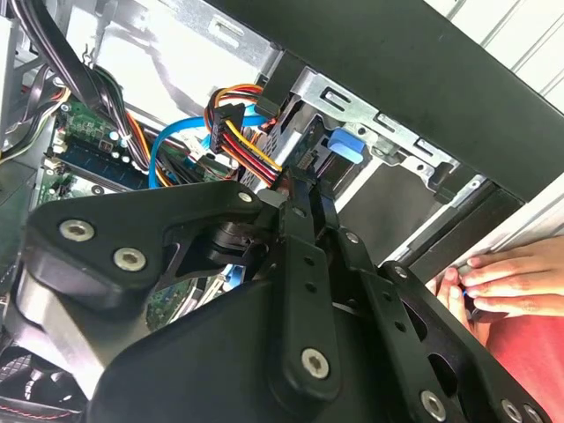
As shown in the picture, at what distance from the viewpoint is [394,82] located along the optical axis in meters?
0.128

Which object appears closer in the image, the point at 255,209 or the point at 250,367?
the point at 250,367

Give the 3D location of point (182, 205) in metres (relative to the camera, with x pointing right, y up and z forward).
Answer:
(-0.027, 0.001, 0.096)

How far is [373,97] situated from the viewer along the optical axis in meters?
0.131

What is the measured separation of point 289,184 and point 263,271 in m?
0.054

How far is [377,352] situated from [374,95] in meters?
0.092

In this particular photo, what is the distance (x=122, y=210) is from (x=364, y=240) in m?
0.195

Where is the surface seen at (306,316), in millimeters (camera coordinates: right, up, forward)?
(5, -23, 74)

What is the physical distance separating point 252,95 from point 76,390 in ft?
1.121

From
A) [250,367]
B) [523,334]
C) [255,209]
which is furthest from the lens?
[523,334]

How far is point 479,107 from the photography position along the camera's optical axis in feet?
0.439

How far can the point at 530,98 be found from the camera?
0.432 ft

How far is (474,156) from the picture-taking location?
146 millimetres

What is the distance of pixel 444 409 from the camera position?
2.61 inches

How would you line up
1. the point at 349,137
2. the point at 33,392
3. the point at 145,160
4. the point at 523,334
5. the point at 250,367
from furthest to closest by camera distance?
the point at 523,334
the point at 33,392
the point at 145,160
the point at 349,137
the point at 250,367

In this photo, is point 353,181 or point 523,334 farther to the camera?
point 523,334

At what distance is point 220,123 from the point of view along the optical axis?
158 mm

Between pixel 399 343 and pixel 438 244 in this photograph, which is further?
pixel 438 244

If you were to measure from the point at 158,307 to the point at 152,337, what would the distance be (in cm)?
40.4

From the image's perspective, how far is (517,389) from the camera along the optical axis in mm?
88

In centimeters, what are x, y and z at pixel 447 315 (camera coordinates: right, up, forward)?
(5.2, -3.3, 10.8)

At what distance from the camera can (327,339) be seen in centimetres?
7.1

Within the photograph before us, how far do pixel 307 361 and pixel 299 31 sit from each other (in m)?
0.103
